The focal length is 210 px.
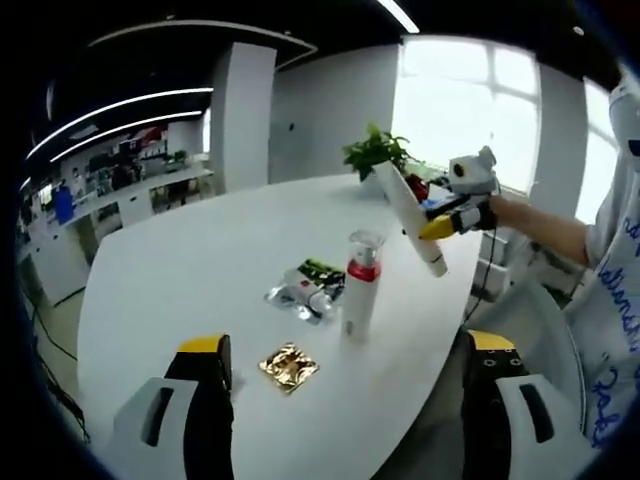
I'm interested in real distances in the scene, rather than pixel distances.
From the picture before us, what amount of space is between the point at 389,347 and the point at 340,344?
7.5cm

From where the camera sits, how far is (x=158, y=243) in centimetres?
50.1

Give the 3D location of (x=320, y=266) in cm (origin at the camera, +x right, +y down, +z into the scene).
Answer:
(-4.4, 4.5, 46.9)

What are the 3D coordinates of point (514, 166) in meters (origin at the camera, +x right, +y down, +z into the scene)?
(1.816, -0.831, 1.533)

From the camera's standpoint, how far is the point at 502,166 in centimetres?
162.0

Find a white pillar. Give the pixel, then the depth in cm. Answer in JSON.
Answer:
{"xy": [243, 115], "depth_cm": 206.0}

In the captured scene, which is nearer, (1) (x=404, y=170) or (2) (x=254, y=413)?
(2) (x=254, y=413)

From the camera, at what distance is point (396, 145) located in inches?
37.82

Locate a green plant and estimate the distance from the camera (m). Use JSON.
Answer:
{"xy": [375, 150], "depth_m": 0.982}

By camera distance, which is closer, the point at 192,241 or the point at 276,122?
the point at 192,241

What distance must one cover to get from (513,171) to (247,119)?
123.33 inches

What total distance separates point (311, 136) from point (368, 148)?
6.788 ft

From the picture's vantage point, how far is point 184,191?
92.57 inches

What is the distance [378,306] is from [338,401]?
0.195 meters

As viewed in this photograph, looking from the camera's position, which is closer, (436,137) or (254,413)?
(254,413)

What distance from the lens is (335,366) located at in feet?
0.854

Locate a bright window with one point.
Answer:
[470,95]

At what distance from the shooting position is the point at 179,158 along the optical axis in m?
3.530

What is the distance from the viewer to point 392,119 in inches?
82.26

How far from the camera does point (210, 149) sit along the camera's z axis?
2.278m
